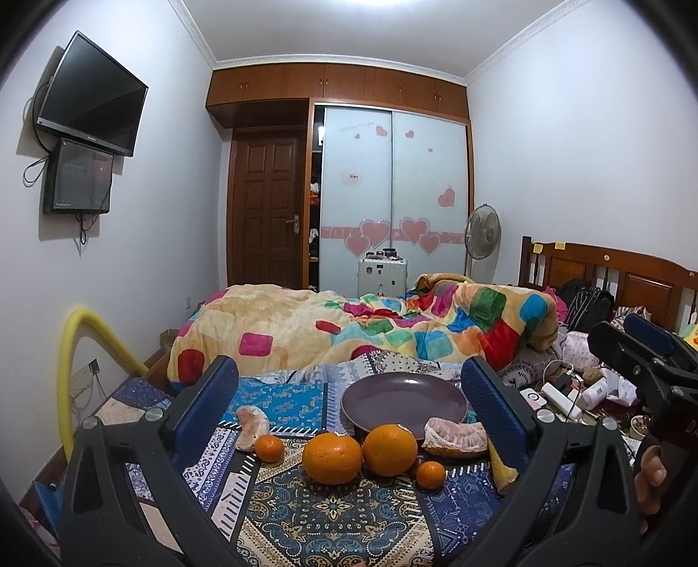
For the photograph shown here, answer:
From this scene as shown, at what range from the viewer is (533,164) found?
1.417 meters

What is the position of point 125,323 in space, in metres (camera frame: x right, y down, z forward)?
(-1.243, 0.237, 1.088)

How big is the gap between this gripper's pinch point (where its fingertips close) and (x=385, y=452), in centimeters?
18.6

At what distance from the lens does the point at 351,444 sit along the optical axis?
25.0 centimetres

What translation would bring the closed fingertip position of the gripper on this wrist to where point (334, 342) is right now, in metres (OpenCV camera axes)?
(-0.040, 0.130, 0.577)

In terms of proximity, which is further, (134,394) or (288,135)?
(288,135)

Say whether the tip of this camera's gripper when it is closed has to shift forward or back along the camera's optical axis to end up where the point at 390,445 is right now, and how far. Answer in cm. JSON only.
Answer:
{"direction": "forward", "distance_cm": 11.2}

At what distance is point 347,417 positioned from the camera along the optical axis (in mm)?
337

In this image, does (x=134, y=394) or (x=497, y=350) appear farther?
(x=497, y=350)

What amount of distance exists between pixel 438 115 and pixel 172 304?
282.2cm

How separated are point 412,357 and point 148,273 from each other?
1619 mm

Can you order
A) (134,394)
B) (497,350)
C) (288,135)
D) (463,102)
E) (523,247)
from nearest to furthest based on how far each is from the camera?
(134,394), (497,350), (523,247), (463,102), (288,135)

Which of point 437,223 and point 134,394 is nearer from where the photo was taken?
point 134,394

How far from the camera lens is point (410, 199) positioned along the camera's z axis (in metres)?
2.244

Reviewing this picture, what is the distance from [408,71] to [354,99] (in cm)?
66.4

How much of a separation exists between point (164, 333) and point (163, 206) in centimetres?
88.6

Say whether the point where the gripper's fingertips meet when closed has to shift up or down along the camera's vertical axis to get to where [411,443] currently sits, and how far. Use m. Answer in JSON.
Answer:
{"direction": "down", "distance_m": 0.140}

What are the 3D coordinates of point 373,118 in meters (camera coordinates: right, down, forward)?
(0.210, -1.460, 2.093)

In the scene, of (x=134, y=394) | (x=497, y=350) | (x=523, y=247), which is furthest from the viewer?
(x=523, y=247)

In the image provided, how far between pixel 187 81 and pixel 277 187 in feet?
4.918

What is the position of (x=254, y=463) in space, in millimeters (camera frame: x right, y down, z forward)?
(-116, 221, 254)

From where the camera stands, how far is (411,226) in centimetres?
228.2

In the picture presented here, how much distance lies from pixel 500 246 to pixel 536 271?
505 millimetres

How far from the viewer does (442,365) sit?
66.5 centimetres

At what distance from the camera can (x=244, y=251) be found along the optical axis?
2.739m

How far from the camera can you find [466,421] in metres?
0.335

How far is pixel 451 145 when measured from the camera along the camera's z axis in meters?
2.184
